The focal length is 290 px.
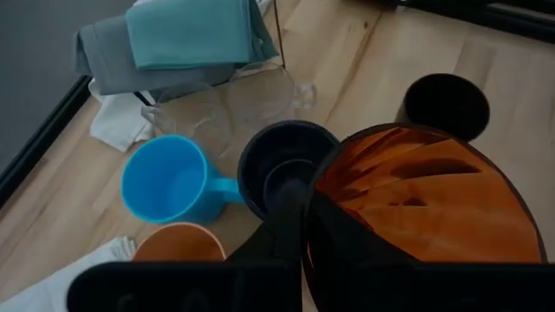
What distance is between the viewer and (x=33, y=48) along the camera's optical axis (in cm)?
50.9

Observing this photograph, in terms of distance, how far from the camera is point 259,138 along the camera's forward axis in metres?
0.28

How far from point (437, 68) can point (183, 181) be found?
0.41m

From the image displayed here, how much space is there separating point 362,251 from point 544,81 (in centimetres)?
52.1

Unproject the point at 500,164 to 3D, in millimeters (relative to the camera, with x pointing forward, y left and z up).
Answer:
(372, -297, -11)

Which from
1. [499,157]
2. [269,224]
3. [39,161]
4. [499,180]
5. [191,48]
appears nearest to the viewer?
[269,224]

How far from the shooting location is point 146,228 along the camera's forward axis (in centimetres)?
39.7

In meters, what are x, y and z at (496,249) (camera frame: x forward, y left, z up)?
(0.113, -0.088, -0.038)

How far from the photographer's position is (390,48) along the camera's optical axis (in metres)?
0.46

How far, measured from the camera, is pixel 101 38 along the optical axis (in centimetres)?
27.9

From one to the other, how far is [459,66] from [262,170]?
1.150ft

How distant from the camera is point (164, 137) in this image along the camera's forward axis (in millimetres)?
286

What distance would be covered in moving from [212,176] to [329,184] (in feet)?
0.60

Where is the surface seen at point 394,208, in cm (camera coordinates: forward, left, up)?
(13.7, -5.6, -2.5)

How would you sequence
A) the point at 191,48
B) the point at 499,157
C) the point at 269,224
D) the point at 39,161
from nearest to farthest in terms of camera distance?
1. the point at 269,224
2. the point at 191,48
3. the point at 499,157
4. the point at 39,161

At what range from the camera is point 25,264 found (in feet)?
1.32

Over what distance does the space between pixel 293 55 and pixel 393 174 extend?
385mm

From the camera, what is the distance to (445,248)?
4.99 inches

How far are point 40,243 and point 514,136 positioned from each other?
0.68 metres

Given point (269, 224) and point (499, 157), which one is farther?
point (499, 157)

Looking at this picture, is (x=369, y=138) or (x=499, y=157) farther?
(x=499, y=157)

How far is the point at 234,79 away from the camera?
0.42 meters
